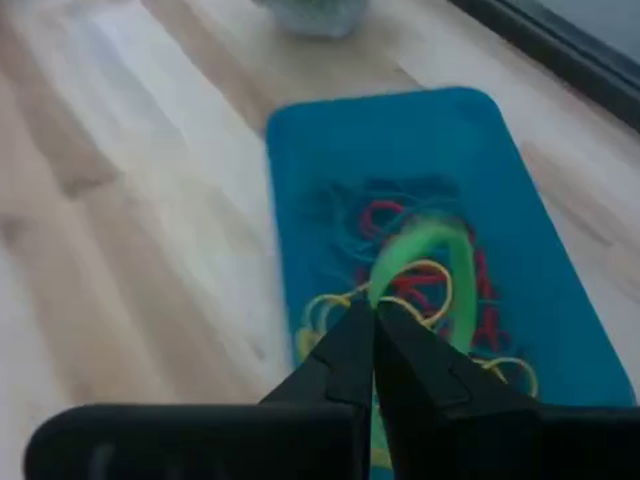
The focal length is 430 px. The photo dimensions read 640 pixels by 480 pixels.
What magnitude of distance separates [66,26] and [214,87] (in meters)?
0.157

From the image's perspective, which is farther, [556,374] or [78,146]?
[78,146]

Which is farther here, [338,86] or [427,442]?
[338,86]

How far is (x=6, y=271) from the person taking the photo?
26.2 centimetres

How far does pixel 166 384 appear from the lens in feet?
0.751

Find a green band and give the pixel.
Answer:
(434, 271)

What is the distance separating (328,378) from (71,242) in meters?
0.259

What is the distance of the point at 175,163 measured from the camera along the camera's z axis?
302 mm

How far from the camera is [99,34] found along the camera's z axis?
0.372m

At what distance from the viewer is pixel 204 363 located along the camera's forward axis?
0.234 m

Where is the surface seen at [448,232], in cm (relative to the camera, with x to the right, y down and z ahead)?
(7.8, -0.4, 26.0)

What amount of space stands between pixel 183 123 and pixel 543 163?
0.260 m

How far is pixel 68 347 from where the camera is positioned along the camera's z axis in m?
0.239

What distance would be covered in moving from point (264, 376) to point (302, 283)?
0.181 ft

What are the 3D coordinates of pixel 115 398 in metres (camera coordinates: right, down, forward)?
(-0.106, 0.082, 0.226)

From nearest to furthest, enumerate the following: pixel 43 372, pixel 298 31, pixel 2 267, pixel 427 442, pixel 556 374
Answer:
pixel 427 442
pixel 556 374
pixel 43 372
pixel 2 267
pixel 298 31

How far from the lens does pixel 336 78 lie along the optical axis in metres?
0.344

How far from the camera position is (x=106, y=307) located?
0.822ft
